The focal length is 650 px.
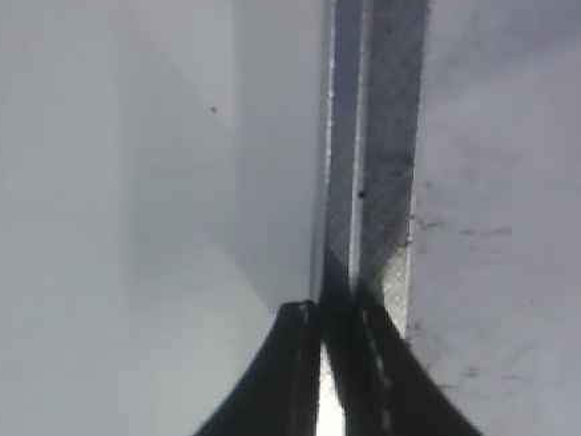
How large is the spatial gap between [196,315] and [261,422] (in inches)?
2.01

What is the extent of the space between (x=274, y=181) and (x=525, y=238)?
4.7cm

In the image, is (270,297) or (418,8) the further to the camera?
(270,297)

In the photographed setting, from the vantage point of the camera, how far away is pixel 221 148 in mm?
117

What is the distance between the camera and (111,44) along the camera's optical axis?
0.11 metres

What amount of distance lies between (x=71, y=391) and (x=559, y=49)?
11.3 centimetres

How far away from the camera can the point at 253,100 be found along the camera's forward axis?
0.373ft

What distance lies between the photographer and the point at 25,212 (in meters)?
0.12

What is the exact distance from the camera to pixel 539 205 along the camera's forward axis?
0.12m

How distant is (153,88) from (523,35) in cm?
6.3

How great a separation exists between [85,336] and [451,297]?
7.1 centimetres

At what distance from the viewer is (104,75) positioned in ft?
0.38

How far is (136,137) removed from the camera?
118 millimetres

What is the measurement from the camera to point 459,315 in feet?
0.40

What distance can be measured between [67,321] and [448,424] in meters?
0.08

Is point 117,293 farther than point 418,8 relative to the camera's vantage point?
Yes

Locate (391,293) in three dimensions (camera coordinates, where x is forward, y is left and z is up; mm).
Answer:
(121, -19, -14)

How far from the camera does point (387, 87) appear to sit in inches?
4.30

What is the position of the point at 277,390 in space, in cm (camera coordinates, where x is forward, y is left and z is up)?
(8.8, 0.2, -2.3)

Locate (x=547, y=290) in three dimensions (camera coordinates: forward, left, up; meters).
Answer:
(0.121, -0.048, -0.013)
